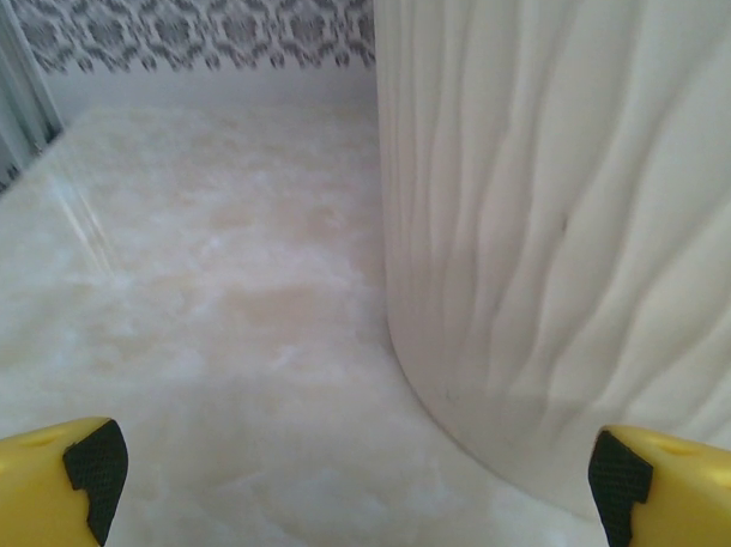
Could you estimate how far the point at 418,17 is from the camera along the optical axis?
11.5 centimetres

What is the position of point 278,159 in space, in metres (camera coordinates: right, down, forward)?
(-0.070, -0.092, 0.378)

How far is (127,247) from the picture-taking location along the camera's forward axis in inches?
11.76

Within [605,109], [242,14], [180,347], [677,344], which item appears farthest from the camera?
[242,14]

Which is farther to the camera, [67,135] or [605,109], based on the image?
[67,135]

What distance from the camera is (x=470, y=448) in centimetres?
19.4

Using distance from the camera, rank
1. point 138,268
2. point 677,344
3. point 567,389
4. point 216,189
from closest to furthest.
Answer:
point 677,344, point 567,389, point 138,268, point 216,189

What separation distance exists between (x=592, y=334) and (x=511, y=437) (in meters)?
0.067

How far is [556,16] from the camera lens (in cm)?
8.5

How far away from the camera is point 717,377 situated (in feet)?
0.354

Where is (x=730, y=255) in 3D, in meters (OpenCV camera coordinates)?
(0.067, -0.003, 0.088)

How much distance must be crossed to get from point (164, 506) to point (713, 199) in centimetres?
20.1

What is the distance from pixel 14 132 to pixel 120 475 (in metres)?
0.456

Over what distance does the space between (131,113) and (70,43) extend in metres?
0.073

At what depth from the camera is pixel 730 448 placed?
124 millimetres

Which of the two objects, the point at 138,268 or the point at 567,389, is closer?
the point at 567,389

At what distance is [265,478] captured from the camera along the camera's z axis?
0.191 meters

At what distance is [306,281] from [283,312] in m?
0.027

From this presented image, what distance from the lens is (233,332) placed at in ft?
0.813

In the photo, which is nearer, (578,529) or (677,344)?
(677,344)

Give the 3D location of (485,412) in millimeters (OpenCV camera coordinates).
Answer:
(43, 50, 170)

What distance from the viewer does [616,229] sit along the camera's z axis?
9.7 cm

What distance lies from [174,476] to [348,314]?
114 mm
